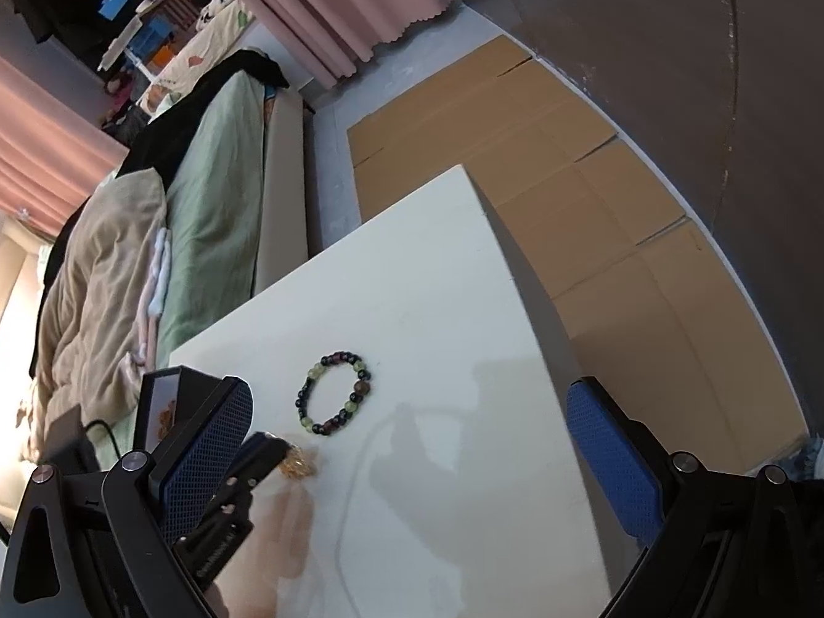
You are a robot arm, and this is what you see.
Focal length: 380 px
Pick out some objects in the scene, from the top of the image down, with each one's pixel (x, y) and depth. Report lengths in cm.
- orange garment: [165, 53]; 143.3 cm
- black garment: [125, 126]; 146.0 cm
- black garment: [163, 145]; 96.2 cm
- brown cardboard sheet: [648, 308]; 54.1 cm
- beige blanket: [88, 336]; 55.3 cm
- beaded bracelet: [362, 389]; 24.4 cm

